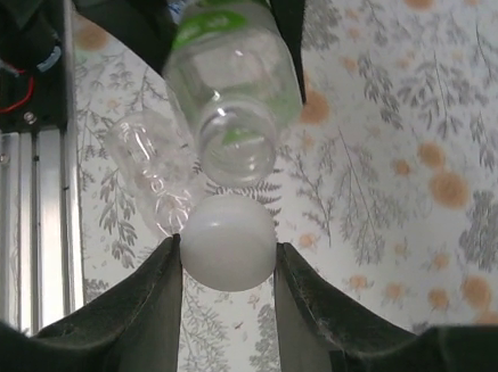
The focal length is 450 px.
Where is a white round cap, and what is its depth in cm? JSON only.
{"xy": [227, 236], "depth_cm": 13.8}
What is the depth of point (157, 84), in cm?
50.6
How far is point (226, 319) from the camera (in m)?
0.415
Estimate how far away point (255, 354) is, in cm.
40.5
